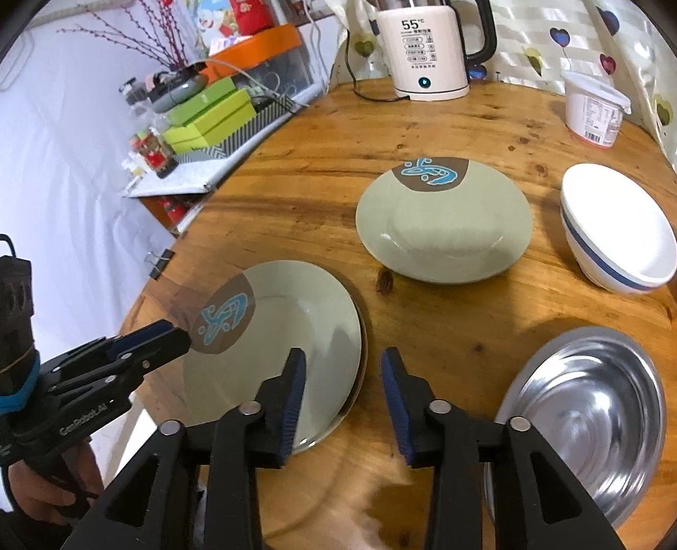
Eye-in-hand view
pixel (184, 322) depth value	25 cm
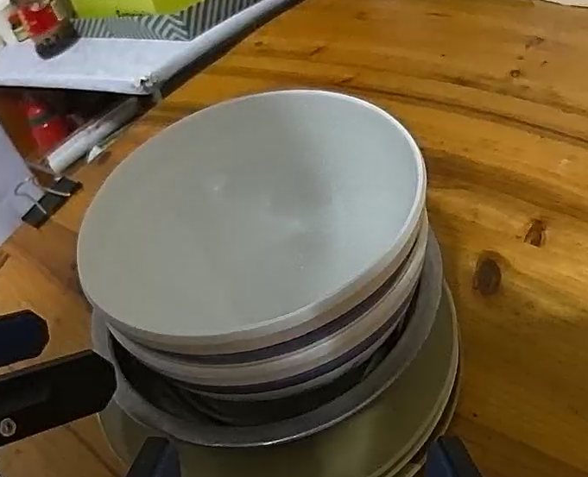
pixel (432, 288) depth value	17 cm
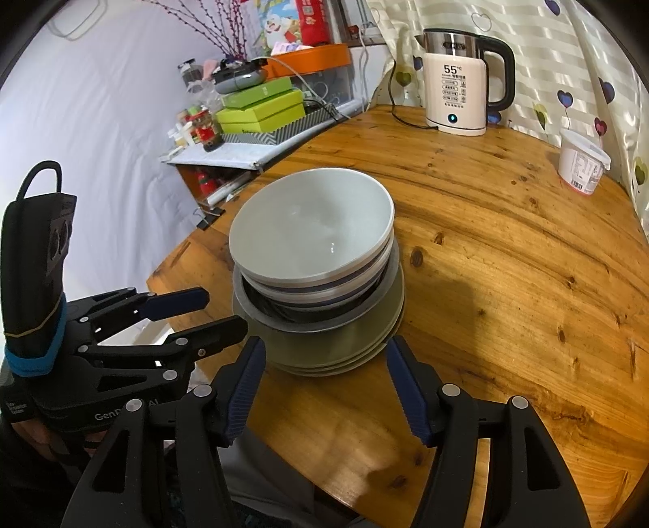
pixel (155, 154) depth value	81 cm
